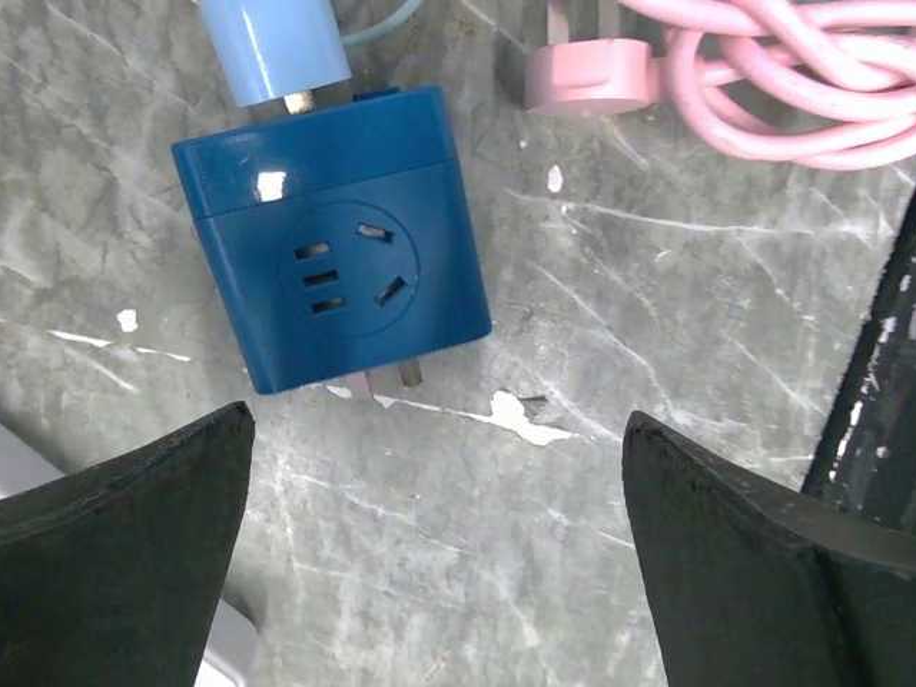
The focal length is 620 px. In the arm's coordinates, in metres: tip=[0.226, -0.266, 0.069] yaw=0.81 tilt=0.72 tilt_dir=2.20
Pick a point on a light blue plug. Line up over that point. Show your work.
Light blue plug: pixel (276, 42)
Going straight down, the gripper lands at: (417, 365)
Error right in the picture ~ -0.035 m
Error up in the picture ~ 0.086 m
Picture right, in the arm's axes = (cos(yaw), sin(yaw)) = (cos(0.81), sin(0.81)) = (0.689, 0.724)
Picture up, in the arm's axes = (-sin(yaw), cos(yaw)) = (-0.724, 0.689)
Move = error right * picture right + error up * picture up = -0.035 * (0.689, 0.724) + 0.086 * (-0.724, 0.689) = (-0.086, 0.034) m
Goal = tip + move = (0.226, -0.266) + (-0.086, 0.034) = (0.140, -0.232) m
Length of the move = sqrt((-0.086)**2 + 0.034**2) = 0.092 m
Lined up already (within 0.02 m)? 0.092 >= 0.02, so no
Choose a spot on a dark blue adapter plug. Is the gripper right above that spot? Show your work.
Dark blue adapter plug: pixel (324, 189)
Going straight down, the gripper lands at: (417, 365)
Error right in the picture ~ -0.025 m
Error up in the picture ~ 0.054 m
Picture right, in the arm's axes = (cos(yaw), sin(yaw)) = (cos(0.81), sin(0.81)) = (0.689, 0.724)
Picture up, in the arm's axes = (-sin(yaw), cos(yaw)) = (-0.724, 0.689)
Move = error right * picture right + error up * picture up = -0.025 * (0.689, 0.724) + 0.054 * (-0.724, 0.689) = (-0.056, 0.019) m
Goal = tip + move = (0.226, -0.266) + (-0.056, 0.019) = (0.170, -0.247) m
Length of the move = sqrt((-0.056)**2 + 0.019**2) = 0.059 m
Lined up (within 0.02 m)? 0.059 >= 0.02, so no
